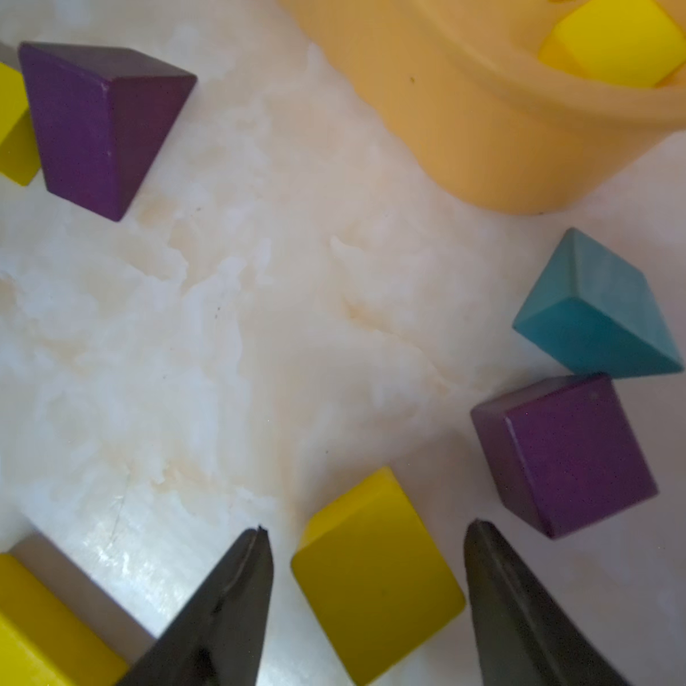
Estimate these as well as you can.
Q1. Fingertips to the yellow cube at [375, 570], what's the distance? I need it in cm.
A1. 0.7 centimetres

